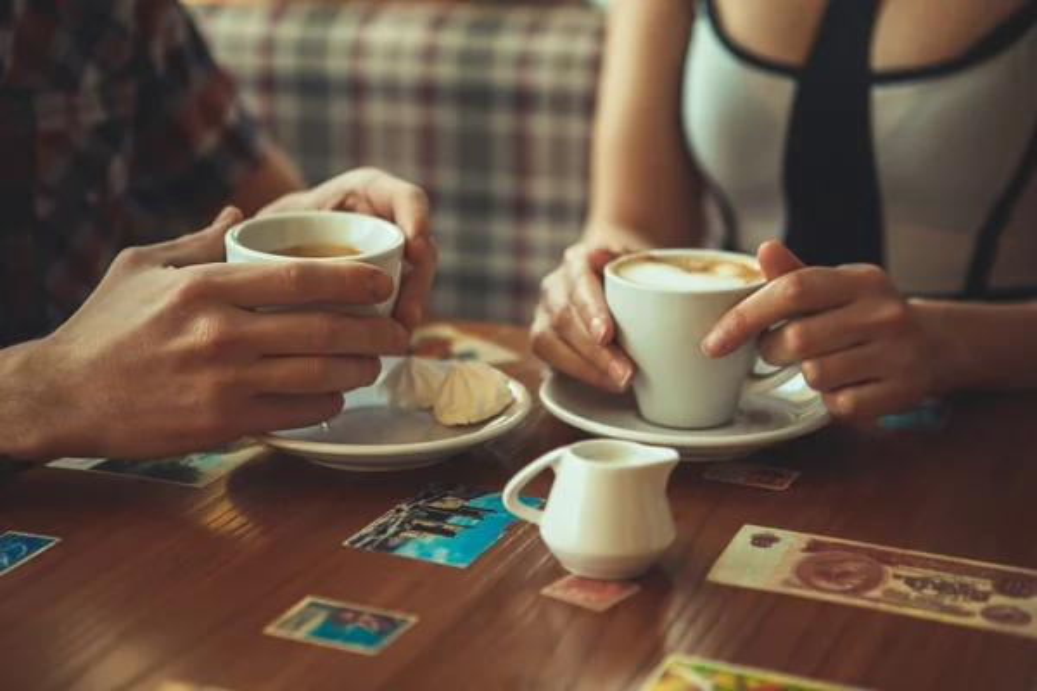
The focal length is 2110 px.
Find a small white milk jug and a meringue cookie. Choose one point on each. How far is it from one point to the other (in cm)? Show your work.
Small white milk jug: pixel (602, 507), depth ≈ 94.0 cm
Meringue cookie: pixel (472, 394), depth ≈ 111.1 cm
Difference across the image ≈ 7.7 cm
Depth difference = 111.1 - 94.0 = 17.1 cm
Total distance = √(difference across the image² + depth difference²) = √(7.7² + 17.1²) = 18.8 cm
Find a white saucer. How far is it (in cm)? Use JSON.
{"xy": [693, 444], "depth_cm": 106.6}
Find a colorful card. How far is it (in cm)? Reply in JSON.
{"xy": [171, 465], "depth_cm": 108.8}
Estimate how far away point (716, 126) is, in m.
1.455
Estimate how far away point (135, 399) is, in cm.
103.2
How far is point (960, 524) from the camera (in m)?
1.013
